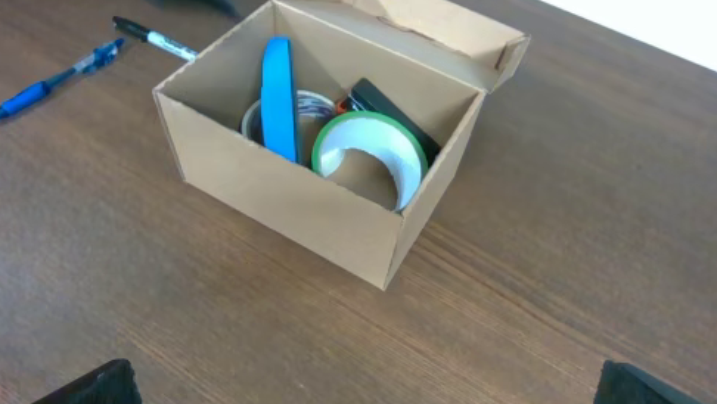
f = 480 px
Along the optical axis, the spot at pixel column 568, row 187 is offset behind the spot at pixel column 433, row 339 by 92 millimeters.
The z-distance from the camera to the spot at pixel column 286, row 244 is 381 millimeters.
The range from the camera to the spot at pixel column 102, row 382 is 83 millimeters.
